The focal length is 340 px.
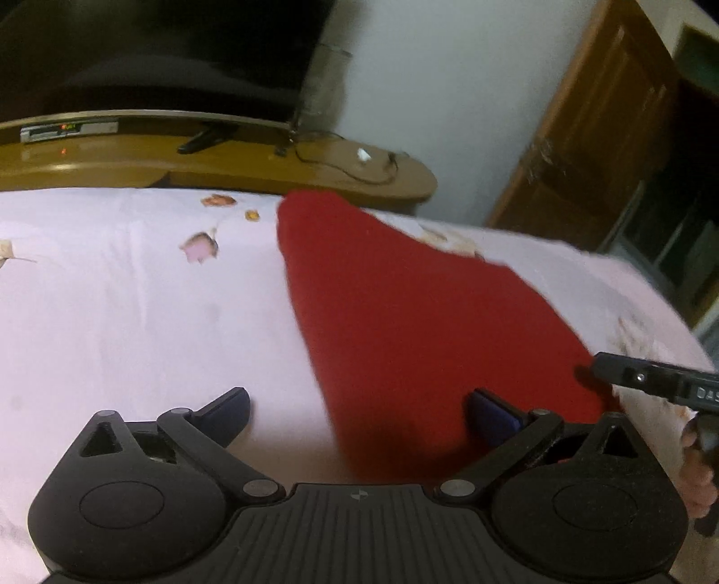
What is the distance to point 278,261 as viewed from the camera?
24.8cm

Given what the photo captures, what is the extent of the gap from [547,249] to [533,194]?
81.4 centimetres

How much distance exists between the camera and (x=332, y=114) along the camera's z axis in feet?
2.977

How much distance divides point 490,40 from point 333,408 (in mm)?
1271

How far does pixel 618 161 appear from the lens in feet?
3.874

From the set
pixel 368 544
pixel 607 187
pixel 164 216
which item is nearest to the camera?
pixel 368 544

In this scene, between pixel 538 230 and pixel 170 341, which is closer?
pixel 170 341

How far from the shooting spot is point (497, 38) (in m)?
0.815

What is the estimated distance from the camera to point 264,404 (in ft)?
0.522

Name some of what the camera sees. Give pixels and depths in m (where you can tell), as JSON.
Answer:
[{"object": "wooden TV stand", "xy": [224, 165], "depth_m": 0.551}, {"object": "red folded garment", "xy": [404, 315]}, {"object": "wooden door", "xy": [598, 135], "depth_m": 1.057}, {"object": "pink flowered bed sheet", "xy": [112, 315], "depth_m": 0.156}]

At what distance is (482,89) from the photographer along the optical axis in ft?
3.171

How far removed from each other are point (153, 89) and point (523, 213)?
1.374 meters

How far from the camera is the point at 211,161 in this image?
1.786 feet

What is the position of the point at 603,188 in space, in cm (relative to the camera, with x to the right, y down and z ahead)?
(120.7, -62.0, 128.5)

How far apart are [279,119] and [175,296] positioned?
0.617m

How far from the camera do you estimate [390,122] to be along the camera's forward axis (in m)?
0.985

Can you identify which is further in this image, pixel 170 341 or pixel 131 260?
pixel 131 260

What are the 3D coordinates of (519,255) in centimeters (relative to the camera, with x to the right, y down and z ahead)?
(24.6, -8.8, 48.1)
